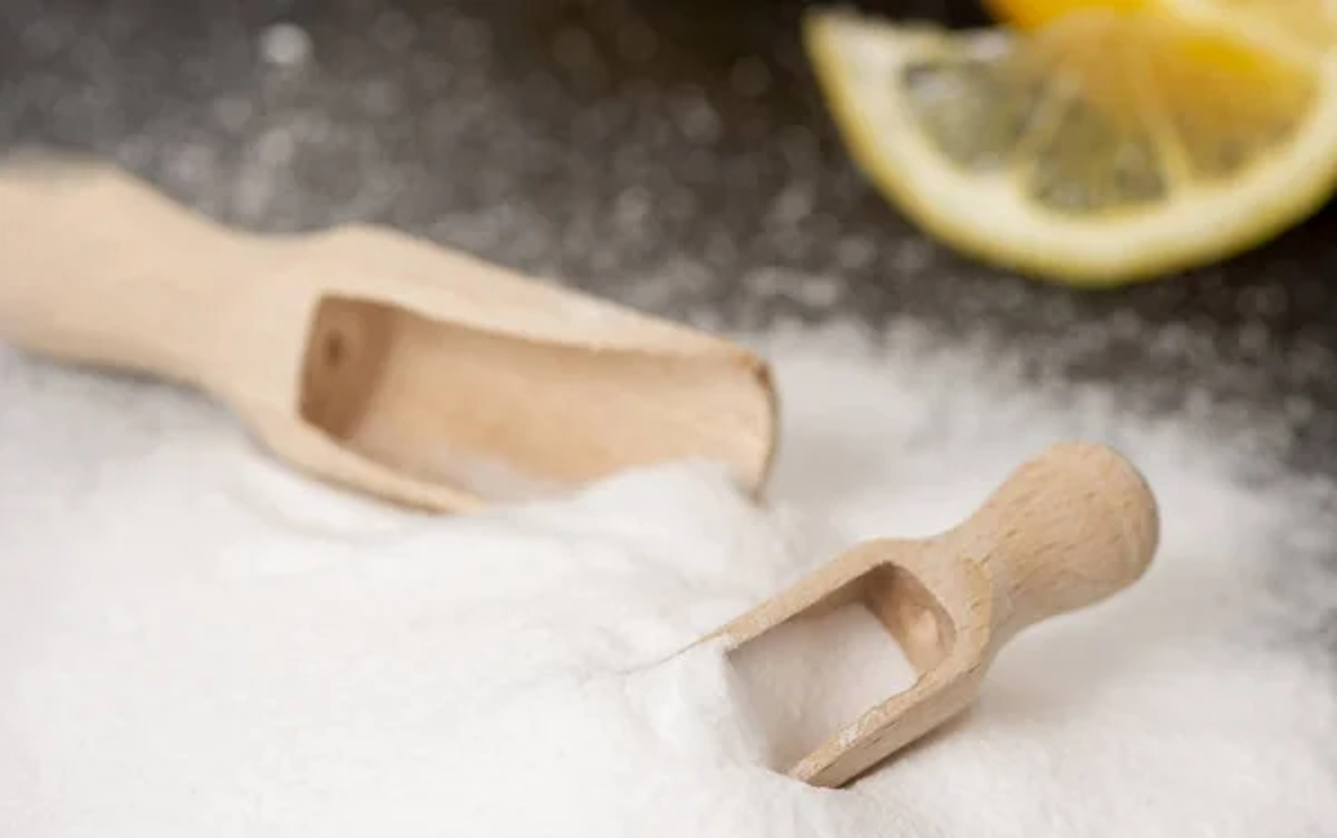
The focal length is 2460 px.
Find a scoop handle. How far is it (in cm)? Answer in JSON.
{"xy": [1061, 533], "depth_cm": 27.2}
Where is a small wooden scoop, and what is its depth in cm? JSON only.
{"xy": [974, 591], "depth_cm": 26.4}
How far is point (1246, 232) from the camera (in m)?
0.354
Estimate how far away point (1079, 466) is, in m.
0.276
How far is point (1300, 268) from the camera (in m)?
0.361
